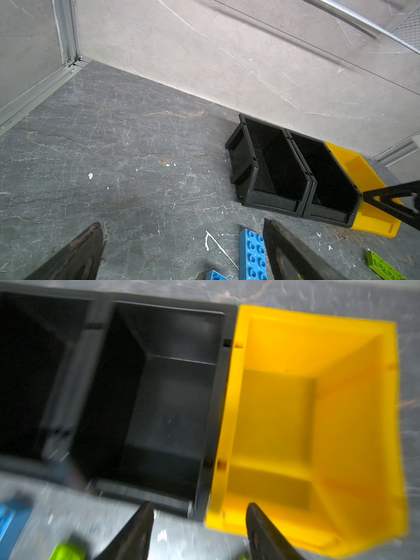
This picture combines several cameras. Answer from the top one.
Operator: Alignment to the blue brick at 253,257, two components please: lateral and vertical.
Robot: 101 mm right and 166 mm down.
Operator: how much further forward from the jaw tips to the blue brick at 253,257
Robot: I'd say 82 mm.
